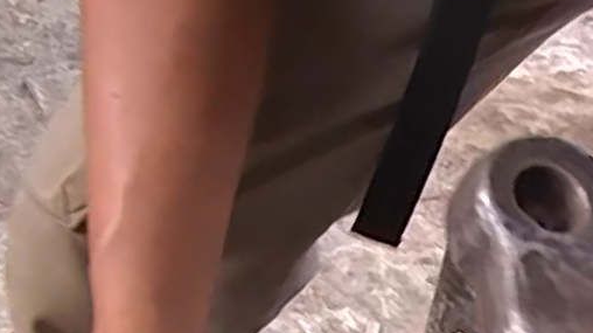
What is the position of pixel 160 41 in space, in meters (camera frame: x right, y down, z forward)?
(-0.052, -0.047, 0.307)

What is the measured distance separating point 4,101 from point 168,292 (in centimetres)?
125.6

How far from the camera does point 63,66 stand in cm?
157.2

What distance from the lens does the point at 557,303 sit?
15.9 centimetres

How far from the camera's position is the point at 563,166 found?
175 millimetres

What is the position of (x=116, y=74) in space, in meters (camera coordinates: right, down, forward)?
(-0.070, -0.035, 0.311)

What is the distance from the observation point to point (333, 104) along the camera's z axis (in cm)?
38.9

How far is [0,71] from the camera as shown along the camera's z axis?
5.217ft

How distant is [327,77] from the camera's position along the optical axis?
0.39m

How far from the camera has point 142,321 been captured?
0.958 feet

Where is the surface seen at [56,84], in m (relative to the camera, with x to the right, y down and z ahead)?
(-0.456, -0.156, 1.521)

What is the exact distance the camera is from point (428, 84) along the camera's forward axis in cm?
39.8

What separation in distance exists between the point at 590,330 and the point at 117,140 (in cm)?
19.9

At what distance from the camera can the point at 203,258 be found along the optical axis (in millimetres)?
315
